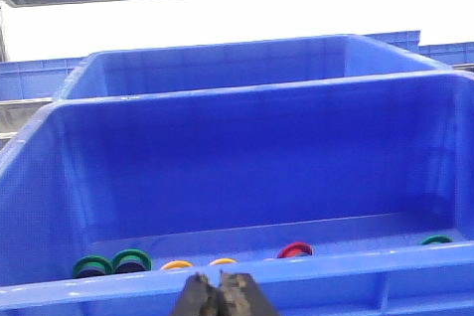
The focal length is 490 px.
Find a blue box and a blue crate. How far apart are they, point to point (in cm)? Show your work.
Blue box: at (360, 168), depth: about 53.4 cm
Blue crate: at (183, 69), depth: about 79.4 cm
Offset in the image plane: about 27.5 cm
Depth offset = 79.4 - 53.4 = 26.0 cm
Total distance = sqrt(offset in the image plane^2 + depth offset^2) = sqrt(27.5^2 + 26.0^2) = 37.8 cm
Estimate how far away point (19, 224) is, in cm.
34.2
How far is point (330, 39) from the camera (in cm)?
79.6
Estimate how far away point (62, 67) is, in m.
1.477
